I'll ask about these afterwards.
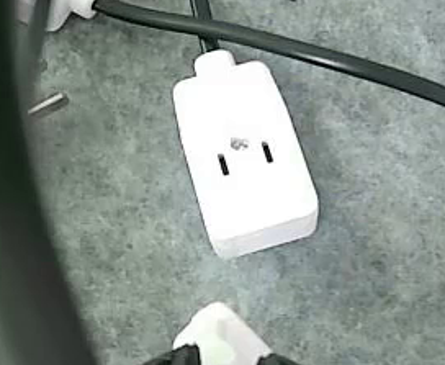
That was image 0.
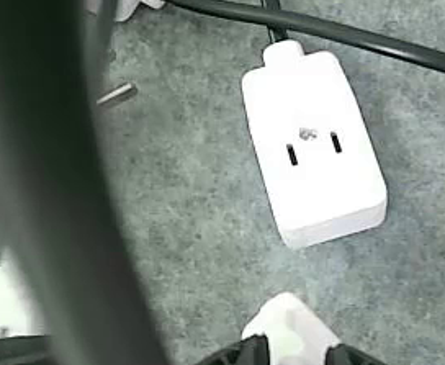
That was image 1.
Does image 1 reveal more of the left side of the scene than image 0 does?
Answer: yes
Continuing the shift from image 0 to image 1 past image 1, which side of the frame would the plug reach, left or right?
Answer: right
